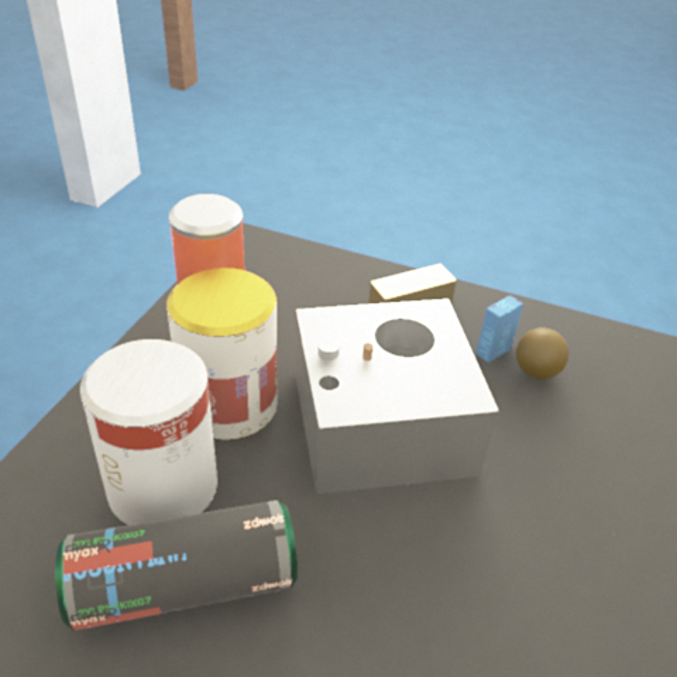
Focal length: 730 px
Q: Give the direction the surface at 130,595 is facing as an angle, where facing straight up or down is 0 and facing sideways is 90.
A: 63 degrees
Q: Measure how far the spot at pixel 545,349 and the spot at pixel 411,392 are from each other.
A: 0.150 m
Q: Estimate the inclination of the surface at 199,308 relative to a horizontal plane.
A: 0 degrees
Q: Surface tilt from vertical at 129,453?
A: 0 degrees
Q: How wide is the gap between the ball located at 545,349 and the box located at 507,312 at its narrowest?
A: 0.011 m
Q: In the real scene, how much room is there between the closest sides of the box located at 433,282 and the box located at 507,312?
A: 0.063 m
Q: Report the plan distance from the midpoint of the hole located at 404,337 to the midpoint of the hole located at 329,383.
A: 0.075 m
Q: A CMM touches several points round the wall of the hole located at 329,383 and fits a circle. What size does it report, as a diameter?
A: 0.015 m
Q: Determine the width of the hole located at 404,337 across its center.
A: 0.046 m
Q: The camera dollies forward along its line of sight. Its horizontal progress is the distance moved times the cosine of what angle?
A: 41 degrees
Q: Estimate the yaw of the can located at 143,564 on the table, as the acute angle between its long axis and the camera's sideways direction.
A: 13 degrees
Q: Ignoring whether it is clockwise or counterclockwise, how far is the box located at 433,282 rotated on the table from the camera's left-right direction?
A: 26 degrees
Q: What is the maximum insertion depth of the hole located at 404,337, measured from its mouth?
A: 0.030 m
